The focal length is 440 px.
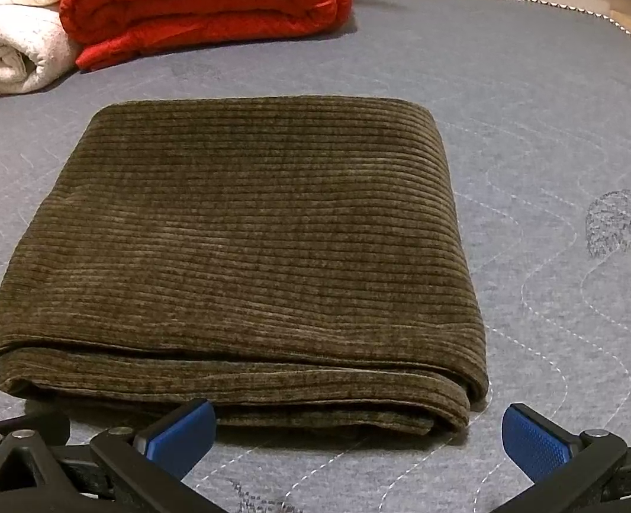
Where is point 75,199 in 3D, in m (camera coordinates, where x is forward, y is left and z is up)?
(0.309, 0.187, 0.048)

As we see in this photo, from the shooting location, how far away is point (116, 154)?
0.325 meters

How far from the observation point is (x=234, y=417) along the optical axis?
0.700ft

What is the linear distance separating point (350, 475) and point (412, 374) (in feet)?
0.219

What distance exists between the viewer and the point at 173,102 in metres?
0.325

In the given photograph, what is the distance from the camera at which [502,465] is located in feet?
0.687

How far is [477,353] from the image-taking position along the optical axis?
0.734 ft

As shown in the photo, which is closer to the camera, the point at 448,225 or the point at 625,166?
the point at 448,225

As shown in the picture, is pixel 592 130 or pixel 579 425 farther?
pixel 592 130

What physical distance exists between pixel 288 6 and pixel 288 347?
71.0cm

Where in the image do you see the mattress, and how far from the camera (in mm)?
(629,271), 304 mm

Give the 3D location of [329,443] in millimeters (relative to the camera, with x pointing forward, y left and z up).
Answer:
(232, -6, -104)

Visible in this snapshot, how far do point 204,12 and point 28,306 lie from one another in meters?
0.689

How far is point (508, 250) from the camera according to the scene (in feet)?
1.086

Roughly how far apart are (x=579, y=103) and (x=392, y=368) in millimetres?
552

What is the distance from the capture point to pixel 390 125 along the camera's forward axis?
1.008 ft

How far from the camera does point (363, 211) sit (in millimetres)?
282

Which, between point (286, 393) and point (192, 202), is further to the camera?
point (192, 202)
